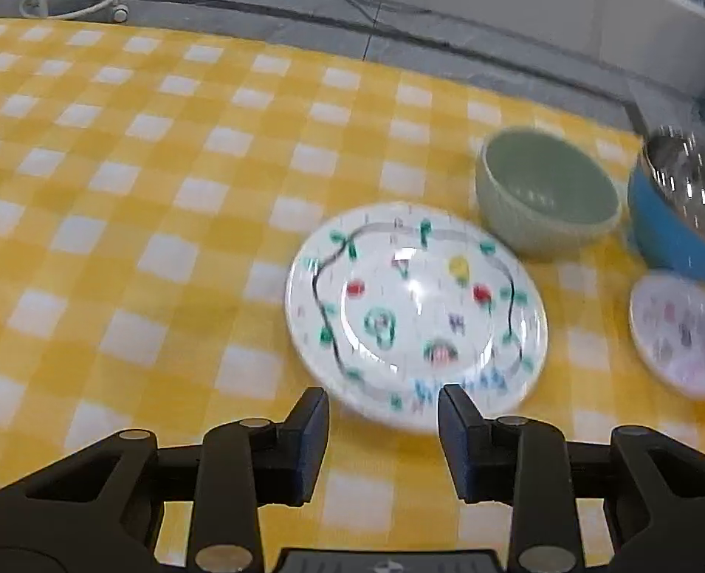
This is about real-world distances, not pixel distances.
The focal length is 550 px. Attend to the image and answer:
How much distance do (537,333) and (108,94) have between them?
0.358m

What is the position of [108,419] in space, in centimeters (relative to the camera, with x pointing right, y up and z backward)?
(-11.7, -6.4, -24.1)

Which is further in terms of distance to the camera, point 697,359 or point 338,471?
point 697,359

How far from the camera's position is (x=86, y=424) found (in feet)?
0.777

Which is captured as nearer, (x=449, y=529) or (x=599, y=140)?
(x=449, y=529)

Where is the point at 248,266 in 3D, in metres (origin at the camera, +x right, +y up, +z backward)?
(-0.059, 0.011, -0.310)

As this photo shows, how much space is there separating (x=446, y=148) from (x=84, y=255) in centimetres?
26.9

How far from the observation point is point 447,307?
30.7cm

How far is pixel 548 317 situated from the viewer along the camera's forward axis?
322mm

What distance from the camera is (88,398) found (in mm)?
245

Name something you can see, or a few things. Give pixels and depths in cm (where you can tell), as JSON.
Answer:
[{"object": "yellow checked tablecloth", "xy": [90, 233], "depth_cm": 30.5}, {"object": "blue steel-lined bowl", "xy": [703, 211]}, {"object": "pale green bowl", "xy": [548, 204]}, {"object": "small patterned plate", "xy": [684, 334], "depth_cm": 32.7}]

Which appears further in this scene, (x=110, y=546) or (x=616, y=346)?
(x=616, y=346)

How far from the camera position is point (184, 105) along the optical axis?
39.0 cm

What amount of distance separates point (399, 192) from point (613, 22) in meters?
1.441

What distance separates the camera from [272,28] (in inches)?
49.85

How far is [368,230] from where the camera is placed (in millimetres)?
327

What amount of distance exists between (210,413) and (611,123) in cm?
134.5

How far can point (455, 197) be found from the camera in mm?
374
